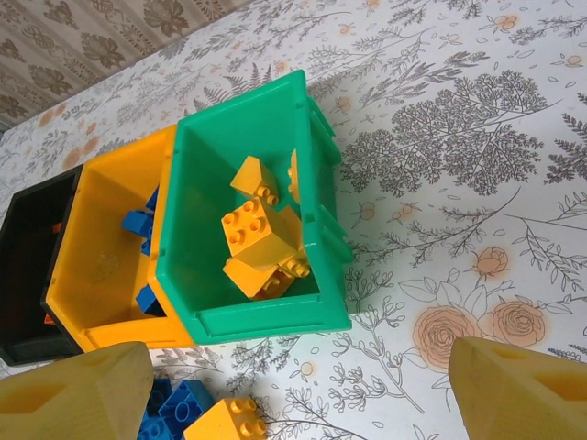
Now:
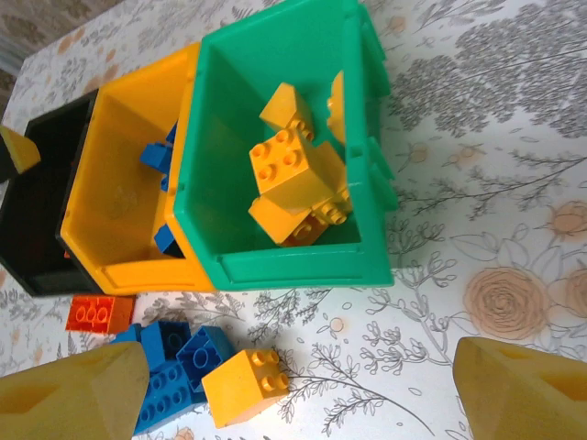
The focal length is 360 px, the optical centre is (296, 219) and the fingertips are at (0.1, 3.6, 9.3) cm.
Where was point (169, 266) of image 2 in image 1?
[151, 324]
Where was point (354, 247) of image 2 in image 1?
[315, 297]
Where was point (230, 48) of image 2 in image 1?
[203, 129]
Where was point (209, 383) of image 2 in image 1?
[191, 435]
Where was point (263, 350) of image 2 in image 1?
[241, 399]
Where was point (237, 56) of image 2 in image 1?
[209, 135]
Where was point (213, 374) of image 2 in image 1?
[194, 425]
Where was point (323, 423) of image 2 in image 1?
out of view
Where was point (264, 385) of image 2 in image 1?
[243, 431]
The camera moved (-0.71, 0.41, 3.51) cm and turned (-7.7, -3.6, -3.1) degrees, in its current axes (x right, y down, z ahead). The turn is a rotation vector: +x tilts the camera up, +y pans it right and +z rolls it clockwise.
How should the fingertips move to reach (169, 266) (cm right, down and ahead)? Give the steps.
Match in image 1: (151, 324)
Lens distortion: small
With the camera's turn undone = (151, 324) rotated by (7.7, 3.6, 3.1) degrees = (176, 265)
Parallax in x = 176 − 169 = 7 px, too small to triangulate
Depth ≈ 25.7 cm
Right of the camera = (x − centre x) × depth / focal length = (169 − 296) × 25.7 / 360 = -9.1 cm
Down from the camera = (y − centre y) × depth / focal length = (266 − 219) × 25.7 / 360 = 3.4 cm
Offset = (right, down, depth) − fingertips = (-9.1, 3.4, 25.7) − (0.1, 3.6, 9.3) = (-9.2, -0.2, 16.4) cm
Between the fingers? no
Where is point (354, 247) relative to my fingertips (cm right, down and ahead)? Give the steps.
Match in image 1: (315, 297)
Lens distortion: small
With the camera's turn undone = (315, 297) rotated by (7.7, 3.6, 3.1) degrees = (334, 249)
Parallax in x = 334 − 354 = -20 px
Pixels from centre = 334 − 296 = 38 px
Depth = (focal length × move right − pixels from centre × move ahead) / parallax = (360 × (-0.71) − 38 × 3.51) / (-20) = (-255.6 − 133.38) / (-20) = -388.98 / (-20) = 19.4 cm
Right of the camera = (x − centre x) × depth / focal length = (354 − 296) × 19.4 / 360 = 3.1 cm
Down from the camera = (y − centre y) × depth / focal length = (247 − 219) × 19.4 / 360 = 1.5 cm
Offset = (right, down, depth) − fingertips = (3.1, 1.5, 19.4) − (0.1, 3.6, 9.3) = (3.0, -2.1, 10.1) cm
Between the fingers? no
